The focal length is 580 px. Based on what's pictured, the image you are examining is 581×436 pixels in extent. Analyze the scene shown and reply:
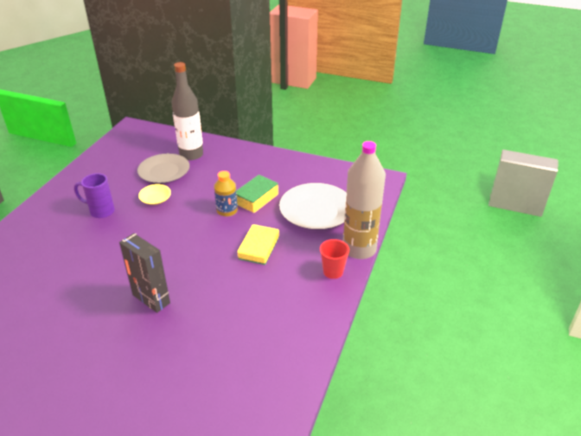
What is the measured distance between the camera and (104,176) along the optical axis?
5.158ft

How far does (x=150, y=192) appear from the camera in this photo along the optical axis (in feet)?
5.484

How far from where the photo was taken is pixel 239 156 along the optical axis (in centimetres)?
183.2

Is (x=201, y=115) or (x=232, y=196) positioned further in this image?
(x=201, y=115)

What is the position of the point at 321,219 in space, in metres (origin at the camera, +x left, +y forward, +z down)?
(-0.084, 1.578, 0.004)

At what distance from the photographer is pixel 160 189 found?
5.501 feet

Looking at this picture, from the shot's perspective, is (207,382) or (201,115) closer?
(207,382)

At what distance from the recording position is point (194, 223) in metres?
1.572

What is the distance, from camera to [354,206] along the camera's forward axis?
4.478 feet

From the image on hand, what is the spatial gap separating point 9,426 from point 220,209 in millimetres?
722

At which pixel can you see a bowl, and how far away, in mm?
[155, 194], 1670 mm

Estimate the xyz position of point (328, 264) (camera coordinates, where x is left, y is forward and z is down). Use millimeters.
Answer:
(-91, 1368, 110)

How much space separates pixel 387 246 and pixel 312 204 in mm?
1084

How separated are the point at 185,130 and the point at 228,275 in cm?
54.9

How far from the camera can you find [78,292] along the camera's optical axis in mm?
1373

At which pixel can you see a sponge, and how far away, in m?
[257,193], 1.611 m

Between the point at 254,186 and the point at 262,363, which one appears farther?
the point at 254,186

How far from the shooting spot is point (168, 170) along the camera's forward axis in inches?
69.37

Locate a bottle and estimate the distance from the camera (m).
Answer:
(363, 203), 1.349 m

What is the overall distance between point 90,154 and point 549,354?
5.876 feet
